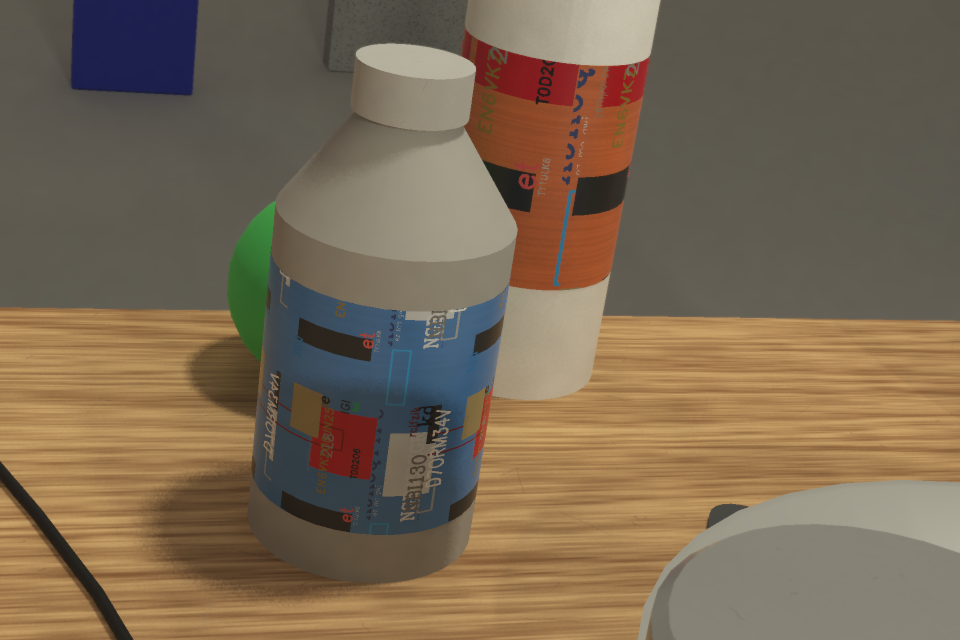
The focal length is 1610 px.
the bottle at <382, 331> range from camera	0.39 metres
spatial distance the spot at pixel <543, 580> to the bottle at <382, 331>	0.09 metres
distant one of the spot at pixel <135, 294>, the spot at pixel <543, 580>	The spot at pixel <135, 294>
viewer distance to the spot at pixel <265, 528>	0.43 metres
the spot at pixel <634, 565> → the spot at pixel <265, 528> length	0.10 metres
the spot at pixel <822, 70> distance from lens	3.78 metres
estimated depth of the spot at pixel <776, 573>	0.23 metres
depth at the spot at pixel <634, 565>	0.45 metres
